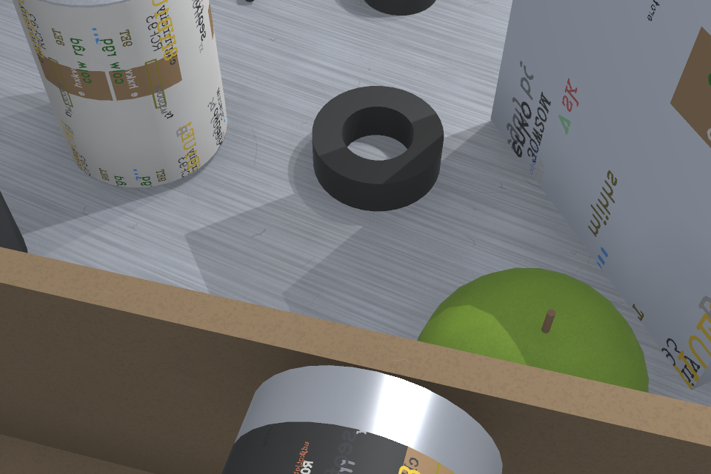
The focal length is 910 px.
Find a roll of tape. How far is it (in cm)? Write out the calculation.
Position in the image: (379, 176)
Endpoints: (312, 148), (442, 148)
Span in pixels = 442 − 312 = 130 px
Real span ≈ 5.6 cm
Depth = focal length × real span / span in pixels = 910 × 5.6 / 130 = 39.2 cm
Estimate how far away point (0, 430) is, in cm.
33.2
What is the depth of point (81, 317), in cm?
23.9
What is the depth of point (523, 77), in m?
0.39
